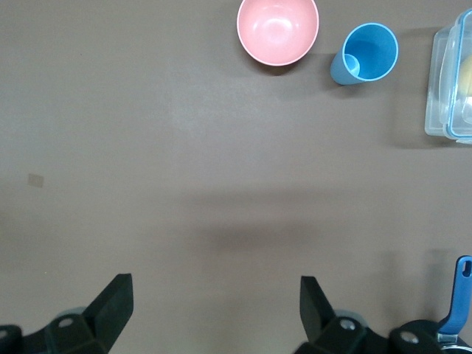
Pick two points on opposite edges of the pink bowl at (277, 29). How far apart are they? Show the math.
Real size ≈ 13.3 cm
Opposite edges: (237, 33), (317, 33)
Apparent size = 317 - 237 = 80 px
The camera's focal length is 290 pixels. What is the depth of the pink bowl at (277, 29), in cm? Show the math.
Distance from the camera = focal length × real size / apparent size = 290 × 13.3 / 80 = 48.2 cm
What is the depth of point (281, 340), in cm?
60.1
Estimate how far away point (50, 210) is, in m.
0.57
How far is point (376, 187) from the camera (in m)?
0.56
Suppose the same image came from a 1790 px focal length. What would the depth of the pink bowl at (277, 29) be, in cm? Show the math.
Distance from the camera = focal length × real size / apparent size = 1790 × 13.3 / 80 = 297.6 cm
